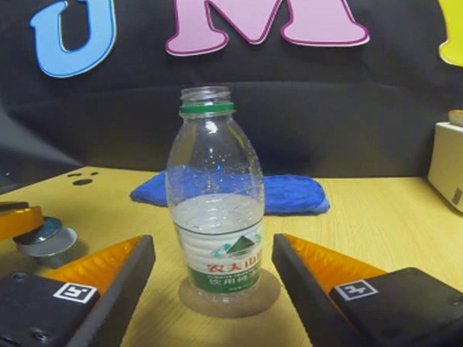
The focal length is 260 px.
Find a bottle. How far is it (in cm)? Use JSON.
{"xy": [215, 191], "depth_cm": 16.7}
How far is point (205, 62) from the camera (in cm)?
54.0
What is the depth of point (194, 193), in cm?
17.0
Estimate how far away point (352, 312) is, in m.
0.060
